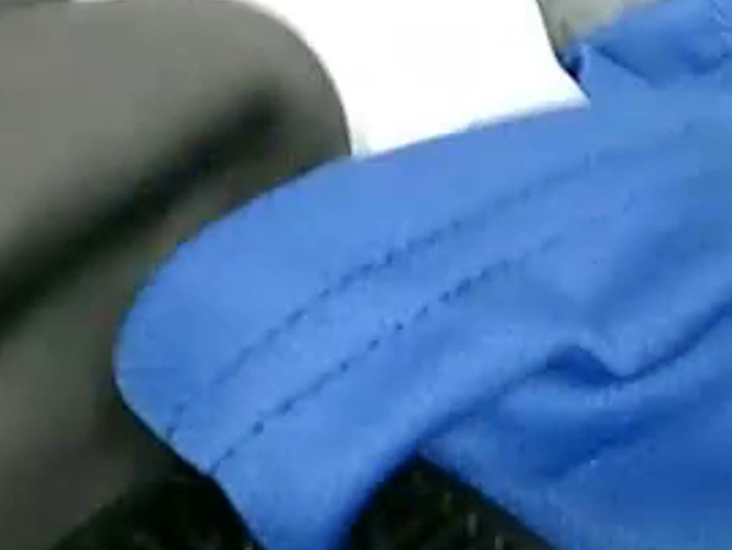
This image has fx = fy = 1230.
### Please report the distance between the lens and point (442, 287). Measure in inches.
Around 4.9 in.

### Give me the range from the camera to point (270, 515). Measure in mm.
I'd say 118 mm.

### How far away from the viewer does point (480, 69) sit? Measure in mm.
Close to 166 mm.

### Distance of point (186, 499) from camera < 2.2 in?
no

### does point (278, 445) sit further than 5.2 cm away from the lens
yes

